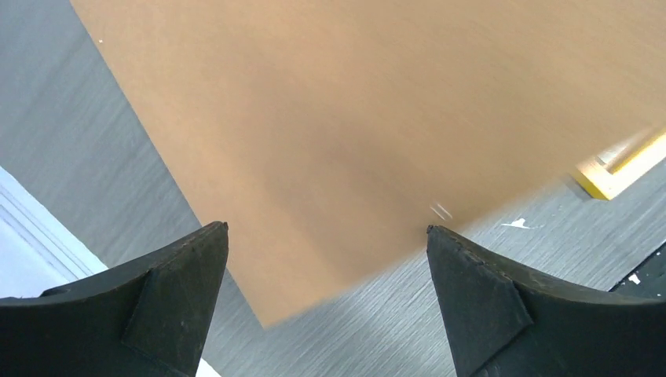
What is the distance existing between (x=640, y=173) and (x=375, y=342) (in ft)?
0.89

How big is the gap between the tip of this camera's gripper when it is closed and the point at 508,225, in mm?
227

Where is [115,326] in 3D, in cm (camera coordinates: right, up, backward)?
(-4.7, -2.9, -7.2)

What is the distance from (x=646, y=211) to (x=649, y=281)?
0.06m

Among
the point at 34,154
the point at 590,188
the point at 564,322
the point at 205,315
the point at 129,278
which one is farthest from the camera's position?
the point at 34,154

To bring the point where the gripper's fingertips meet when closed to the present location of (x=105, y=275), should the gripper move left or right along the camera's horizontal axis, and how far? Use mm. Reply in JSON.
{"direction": "left", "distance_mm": 57}

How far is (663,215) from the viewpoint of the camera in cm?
29.1

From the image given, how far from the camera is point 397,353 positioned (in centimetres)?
33.0

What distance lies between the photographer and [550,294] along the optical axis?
0.07m

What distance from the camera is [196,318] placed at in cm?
11.5

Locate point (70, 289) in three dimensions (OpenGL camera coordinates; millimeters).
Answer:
(-60, -23, -77)

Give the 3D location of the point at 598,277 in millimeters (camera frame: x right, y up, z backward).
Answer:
(239, -78, -302)

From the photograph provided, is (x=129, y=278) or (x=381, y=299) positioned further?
(x=381, y=299)

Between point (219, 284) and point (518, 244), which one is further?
point (518, 244)

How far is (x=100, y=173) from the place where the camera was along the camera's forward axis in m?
0.35

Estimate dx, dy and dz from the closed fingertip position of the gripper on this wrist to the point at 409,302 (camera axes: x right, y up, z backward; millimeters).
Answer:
(76, -89, -175)

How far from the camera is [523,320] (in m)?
0.08

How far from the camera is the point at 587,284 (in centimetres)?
30.3

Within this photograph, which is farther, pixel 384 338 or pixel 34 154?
pixel 34 154

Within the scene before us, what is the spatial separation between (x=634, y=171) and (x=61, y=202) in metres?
0.55

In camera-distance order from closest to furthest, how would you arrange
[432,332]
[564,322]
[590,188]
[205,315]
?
[564,322] → [205,315] → [590,188] → [432,332]

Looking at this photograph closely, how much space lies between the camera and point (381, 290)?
0.33 meters

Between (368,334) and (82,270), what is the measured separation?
0.31 metres

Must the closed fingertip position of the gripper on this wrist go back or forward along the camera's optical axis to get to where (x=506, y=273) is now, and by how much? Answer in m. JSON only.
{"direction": "back", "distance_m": 0.061}

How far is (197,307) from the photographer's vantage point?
0.381 feet

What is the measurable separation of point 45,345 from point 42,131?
1.336 feet

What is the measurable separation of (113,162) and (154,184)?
50 millimetres
